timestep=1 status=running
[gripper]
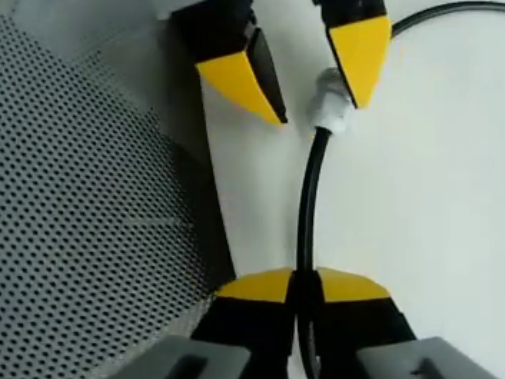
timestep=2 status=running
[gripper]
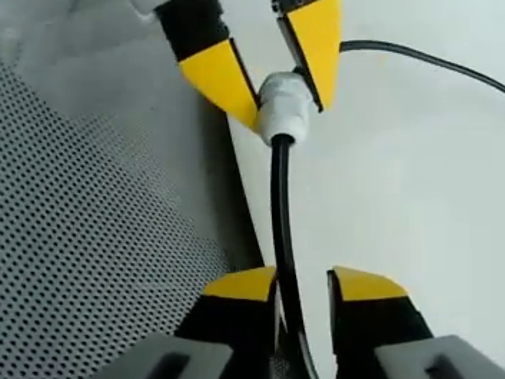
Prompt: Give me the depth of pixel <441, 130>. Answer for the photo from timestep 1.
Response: Its depth is about 12.7 cm.

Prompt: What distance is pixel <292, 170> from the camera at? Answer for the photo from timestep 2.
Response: Maybe 22.6 cm.

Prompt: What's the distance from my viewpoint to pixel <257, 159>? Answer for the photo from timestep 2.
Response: The depth is 23.3 cm.

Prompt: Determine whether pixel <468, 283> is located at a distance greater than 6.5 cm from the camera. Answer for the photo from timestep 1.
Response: Yes

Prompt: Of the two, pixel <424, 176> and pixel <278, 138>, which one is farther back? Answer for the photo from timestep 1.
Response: The farther one is pixel <278, 138>.

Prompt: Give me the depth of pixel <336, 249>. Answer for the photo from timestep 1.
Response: Approximately 13.5 cm.

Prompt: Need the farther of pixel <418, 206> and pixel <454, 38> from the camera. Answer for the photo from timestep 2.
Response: I think pixel <454, 38>.

